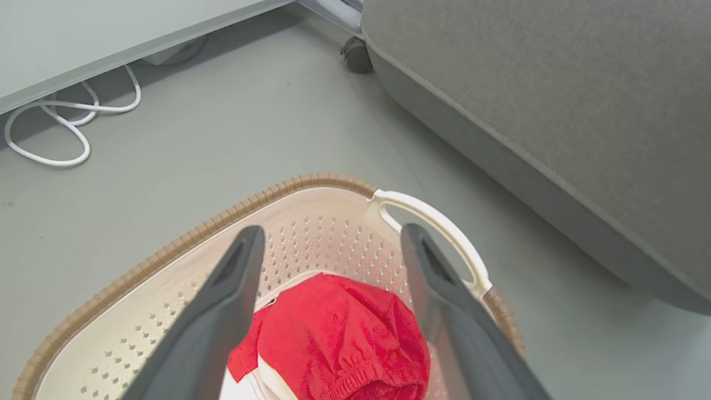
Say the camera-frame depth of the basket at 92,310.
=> 22.2 cm
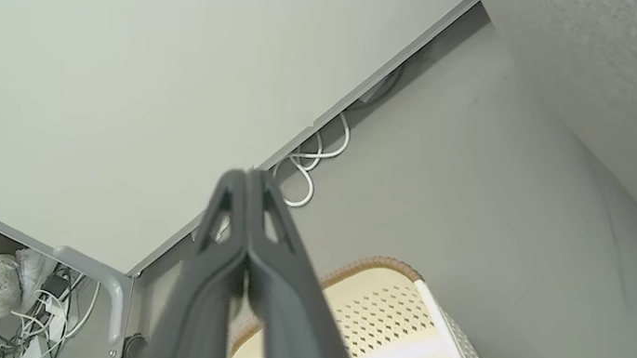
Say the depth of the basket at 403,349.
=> 57.6 cm
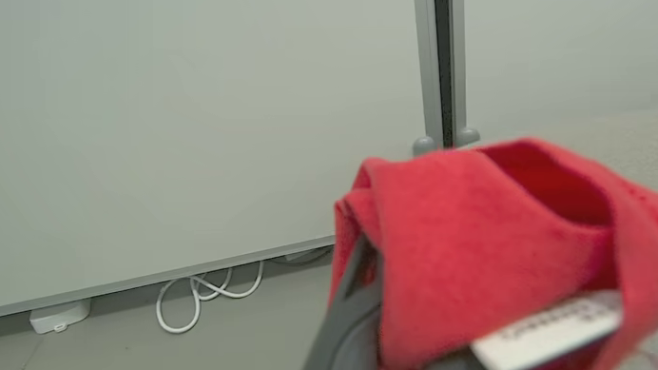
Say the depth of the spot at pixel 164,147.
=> 75.9 cm
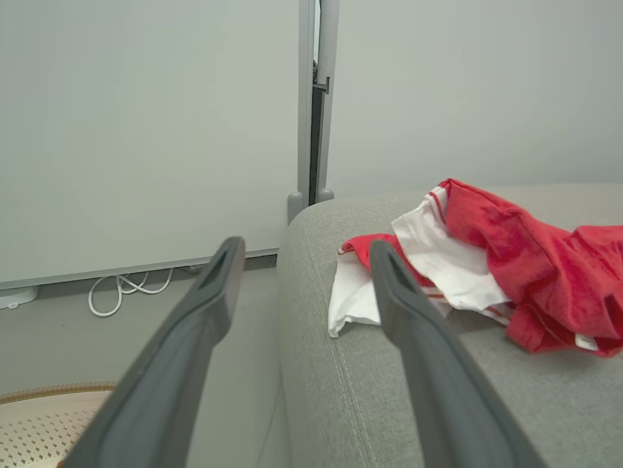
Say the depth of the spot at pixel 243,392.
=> 59.4 cm
